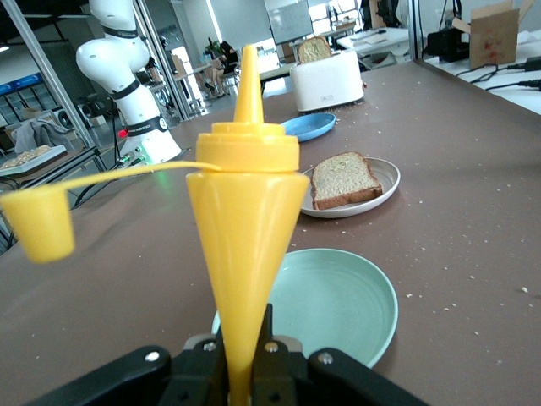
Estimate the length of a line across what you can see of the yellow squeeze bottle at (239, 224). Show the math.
Actual size ≈ 3.4 cm
Edges: (194, 213), (290, 238)
Size in the image = √((290 - 194)² + (238 - 213)²) = 99 px
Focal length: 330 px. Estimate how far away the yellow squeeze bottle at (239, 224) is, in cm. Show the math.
Depth = focal length · actual size / size in the image = 330 · 3.4 / 99 = 11.3 cm
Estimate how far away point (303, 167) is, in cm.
75.2
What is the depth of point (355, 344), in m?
0.31
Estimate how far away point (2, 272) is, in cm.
68.7
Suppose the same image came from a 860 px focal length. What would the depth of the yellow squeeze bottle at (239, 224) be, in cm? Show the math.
Depth = focal length · actual size / size in the image = 860 · 3.4 / 99 = 29.5 cm
